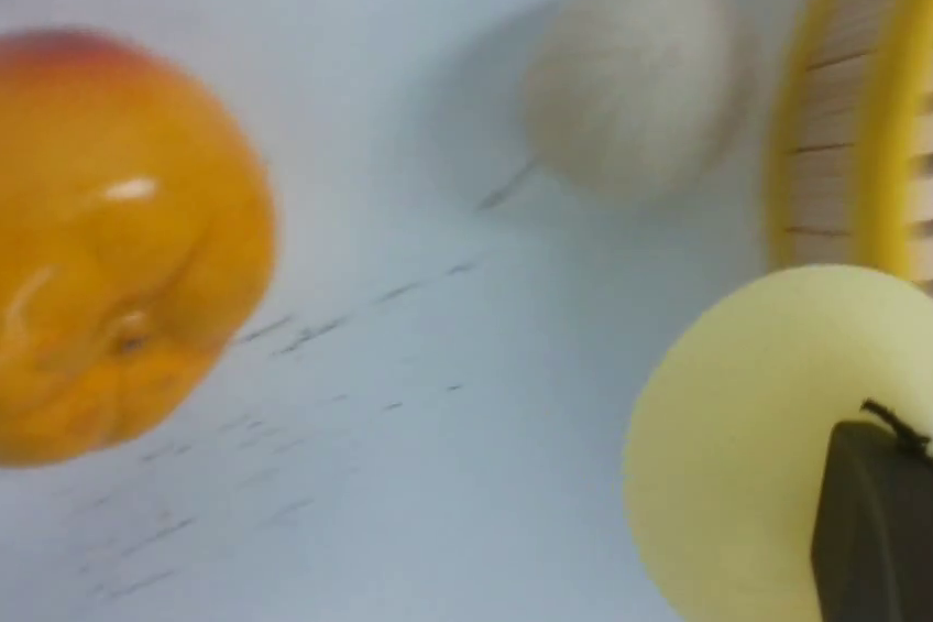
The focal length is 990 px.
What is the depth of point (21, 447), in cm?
18.3
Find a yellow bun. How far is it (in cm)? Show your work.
Location: (829, 339)
Edges: (660, 589), (918, 290)
Size in pixels = √((918 − 660)² + (589 − 290)²) = 395 px
Actual size ≈ 4.5 cm
Depth = focal length × actual size / size in pixels = 990 × 4.5 / 395 = 11.3 cm
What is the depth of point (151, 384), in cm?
19.8
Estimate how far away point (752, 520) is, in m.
0.116
